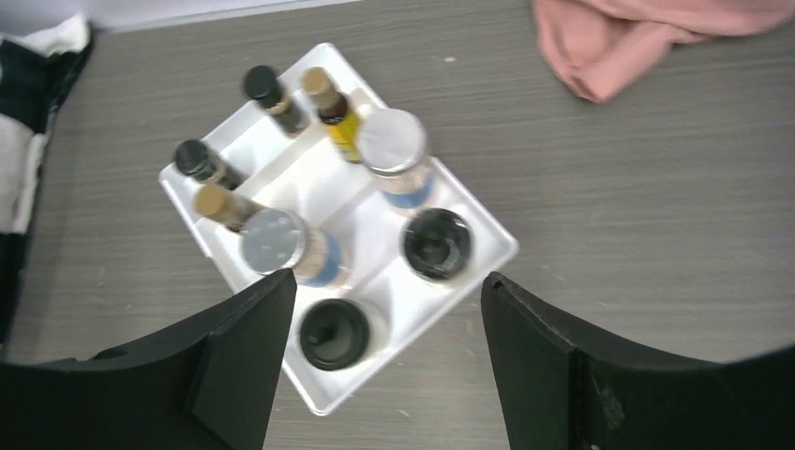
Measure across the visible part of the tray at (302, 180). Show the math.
True span ≈ 35.3 cm
Edge pixels: (233, 114), (420, 333)
Span in the image = √((420 - 233)² + (333 - 114)²) = 288 px
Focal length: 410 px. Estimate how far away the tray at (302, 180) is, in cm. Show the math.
Distance = focal length · true span / span in the image = 410 · 35.3 / 288 = 50.3 cm
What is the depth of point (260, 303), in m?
0.113
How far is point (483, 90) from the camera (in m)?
0.493
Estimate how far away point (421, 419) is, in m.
0.427
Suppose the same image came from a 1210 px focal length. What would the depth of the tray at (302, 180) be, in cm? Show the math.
Distance = focal length · true span / span in the image = 1210 · 35.3 / 288 = 148.3 cm
